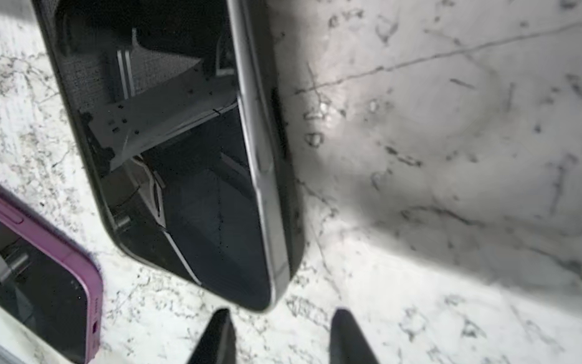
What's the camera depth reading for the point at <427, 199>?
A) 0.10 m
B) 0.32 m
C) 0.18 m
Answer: A
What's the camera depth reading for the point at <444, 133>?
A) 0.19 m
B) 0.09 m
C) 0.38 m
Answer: B
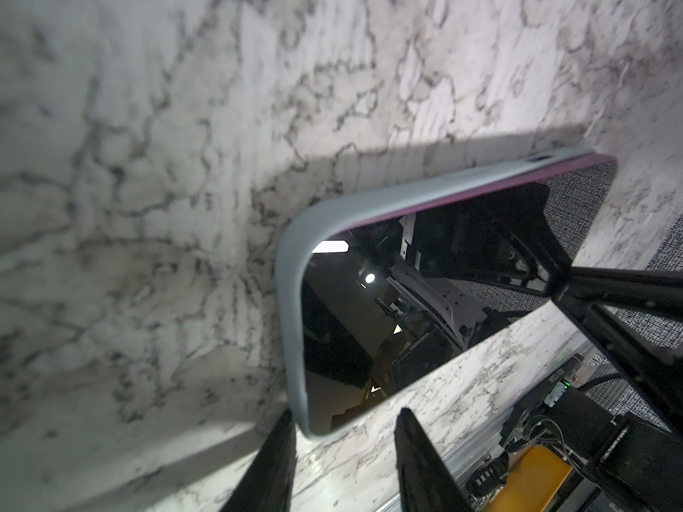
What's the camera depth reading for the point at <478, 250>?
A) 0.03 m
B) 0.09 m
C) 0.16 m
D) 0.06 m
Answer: B
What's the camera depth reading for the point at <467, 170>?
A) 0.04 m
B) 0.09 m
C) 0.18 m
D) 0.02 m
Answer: B
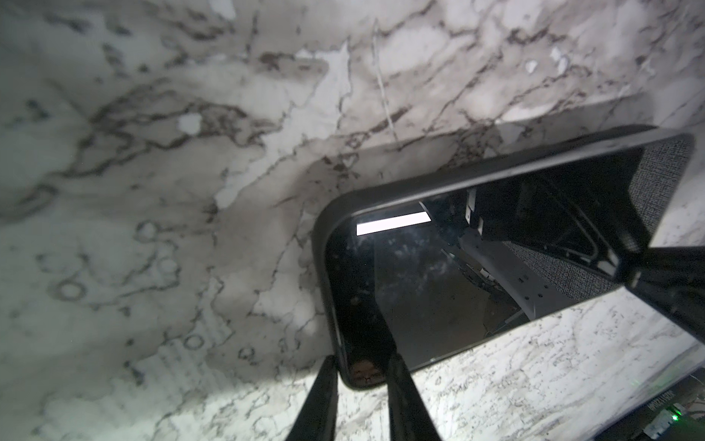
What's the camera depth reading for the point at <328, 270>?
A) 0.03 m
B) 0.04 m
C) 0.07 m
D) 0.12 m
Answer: C
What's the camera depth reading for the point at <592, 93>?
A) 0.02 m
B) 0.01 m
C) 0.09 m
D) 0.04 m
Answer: C
